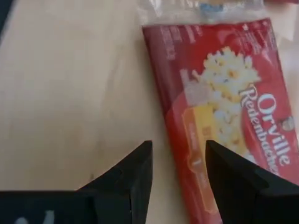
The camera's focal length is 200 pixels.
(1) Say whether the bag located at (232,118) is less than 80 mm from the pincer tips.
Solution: yes
